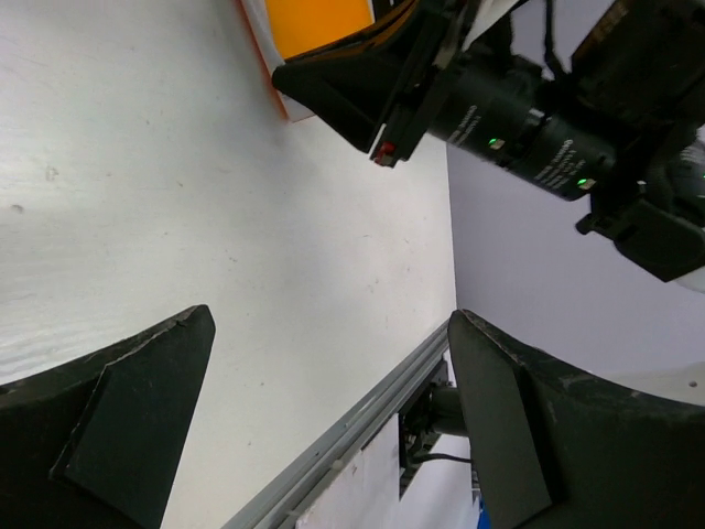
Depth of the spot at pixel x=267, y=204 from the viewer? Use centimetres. 29.5cm.
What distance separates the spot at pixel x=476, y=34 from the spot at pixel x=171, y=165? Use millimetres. 165mm.
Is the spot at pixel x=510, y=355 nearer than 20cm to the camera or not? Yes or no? Yes.
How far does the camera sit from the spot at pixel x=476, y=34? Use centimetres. 20.4cm.
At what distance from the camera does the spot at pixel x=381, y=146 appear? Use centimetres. 26.1cm.
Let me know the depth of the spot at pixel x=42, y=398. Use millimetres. 72mm.
